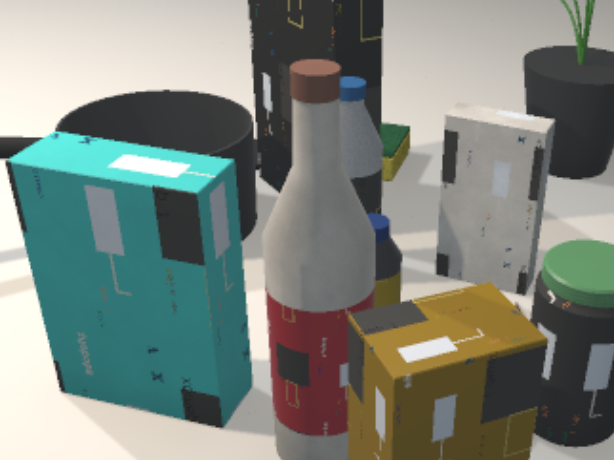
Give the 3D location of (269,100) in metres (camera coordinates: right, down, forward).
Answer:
(-0.041, -0.146, 1.011)

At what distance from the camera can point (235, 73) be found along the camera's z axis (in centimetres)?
143.0

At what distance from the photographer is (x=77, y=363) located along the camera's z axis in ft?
2.349

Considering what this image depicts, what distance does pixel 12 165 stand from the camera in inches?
25.16

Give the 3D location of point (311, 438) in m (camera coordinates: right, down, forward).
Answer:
(0.003, 0.152, 0.625)

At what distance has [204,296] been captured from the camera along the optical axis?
63.2 cm

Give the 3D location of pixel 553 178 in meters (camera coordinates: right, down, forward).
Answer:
(0.314, -0.067, 1.083)

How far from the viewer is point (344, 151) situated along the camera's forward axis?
80.5 centimetres

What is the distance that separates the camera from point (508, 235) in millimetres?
826

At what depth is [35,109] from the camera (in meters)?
1.297

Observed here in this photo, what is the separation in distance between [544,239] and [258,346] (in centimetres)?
36.0

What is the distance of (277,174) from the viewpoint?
1046 millimetres

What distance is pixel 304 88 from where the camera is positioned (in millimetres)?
522
